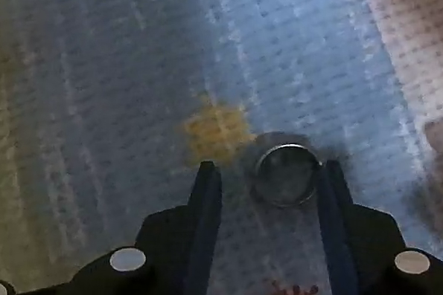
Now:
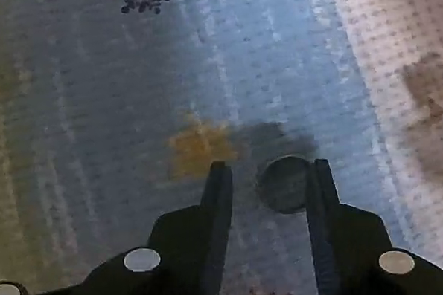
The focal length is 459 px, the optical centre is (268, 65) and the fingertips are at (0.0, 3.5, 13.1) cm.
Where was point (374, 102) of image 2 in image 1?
[401, 79]
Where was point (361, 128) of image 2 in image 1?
[388, 107]
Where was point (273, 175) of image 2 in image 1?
[295, 158]
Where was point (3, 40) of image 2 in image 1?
[6, 22]
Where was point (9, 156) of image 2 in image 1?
[13, 144]
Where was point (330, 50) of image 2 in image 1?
[353, 24]
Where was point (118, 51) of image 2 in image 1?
[127, 30]
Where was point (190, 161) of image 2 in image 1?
[206, 146]
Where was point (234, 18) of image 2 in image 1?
out of view
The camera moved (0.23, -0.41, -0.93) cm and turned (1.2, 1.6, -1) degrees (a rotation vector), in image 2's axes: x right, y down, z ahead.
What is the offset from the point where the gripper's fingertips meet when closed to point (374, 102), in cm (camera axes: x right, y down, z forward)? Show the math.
Same point in image 1: (401, 79)
Lens distortion: too large to triangulate
Depth ≈ 14.9 cm
Right of the camera = (x - centre x) * depth / focal length = (374 - 268) * 14.9 / 459 = 3.4 cm
Down from the camera = (y - centre y) * depth / focal length = (102 - 65) * 14.9 / 459 = 1.2 cm
Offset = (right, down, depth) - fingertips = (3.4, 1.2, 14.9) - (0.0, 3.5, 13.1) = (3.4, -2.3, 1.8) cm
Would closing now pinch that exact spot? no
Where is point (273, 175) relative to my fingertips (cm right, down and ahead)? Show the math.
Same point in image 1: (295, 158)
Lens distortion: small
With the camera's turn undone = (295, 158) rotated by (-1.2, -1.6, 1) degrees = (281, 168)
Shift in x = 281 - 273 = 8 px, too small to triangulate
Depth ≈ 14.0 cm
Right of the camera = (x - centre x) * depth / focal length = (273 - 268) * 14.0 / 459 = 0.2 cm
Down from the camera = (y - centre y) * depth / focal length = (175 - 65) * 14.0 / 459 = 3.4 cm
Offset = (right, down, depth) - fingertips = (0.2, 3.4, 14.0) - (0.0, 3.5, 13.1) = (0.2, -0.1, 0.9) cm
Would closing now pinch that exact spot? maybe
